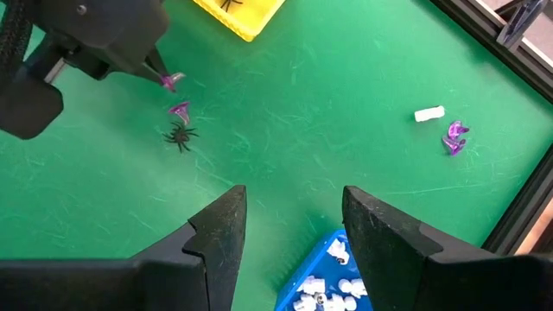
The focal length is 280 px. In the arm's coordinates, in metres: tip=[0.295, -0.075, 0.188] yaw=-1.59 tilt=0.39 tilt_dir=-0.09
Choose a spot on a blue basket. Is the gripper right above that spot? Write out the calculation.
Blue basket: pixel (333, 285)
Spot straight below the gripper: (280, 176)
Error right in the image ≈ 0.057 m
Error up in the image ≈ -0.117 m
Image right, in the arm's axes = (cos(yaw), sin(yaw)) = (cos(-1.59), sin(-1.59)) = (-0.019, -1.000)
Image up, in the arm's axes = (-sin(yaw), cos(yaw)) = (1.000, -0.019)
Move = error right × image right + error up × image up = 0.057 × (-0.019, -1.000) + (-0.117) × (1.000, -0.019) = (-0.118, -0.055) m
Goal = tip + move = (0.295, -0.075) + (-0.118, -0.055) = (0.177, -0.130) m
Length of the move = √((-0.118)² + (-0.055)²) = 0.130 m
Lined up (within 0.02 m)? 0.130 ≥ 0.02, so no
